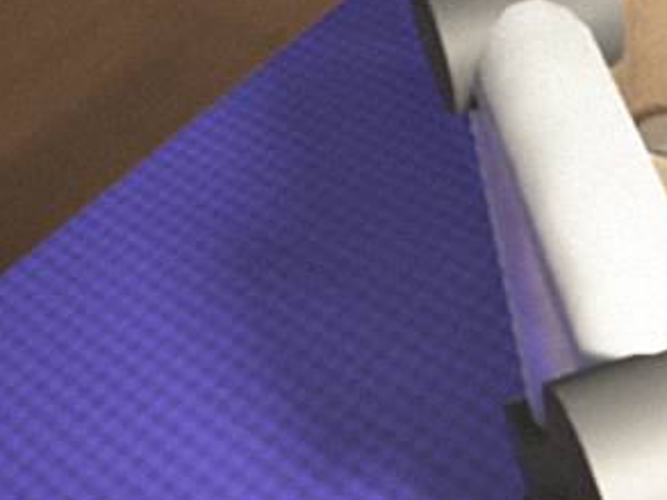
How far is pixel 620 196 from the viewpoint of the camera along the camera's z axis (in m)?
0.595

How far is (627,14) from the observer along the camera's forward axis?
1379 mm

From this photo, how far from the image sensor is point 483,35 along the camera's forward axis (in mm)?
692

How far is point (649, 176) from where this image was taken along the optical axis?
0.617 m

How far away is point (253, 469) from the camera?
1.250 m

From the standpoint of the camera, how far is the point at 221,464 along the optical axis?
49.70 inches

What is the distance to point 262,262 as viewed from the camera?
4.743 ft
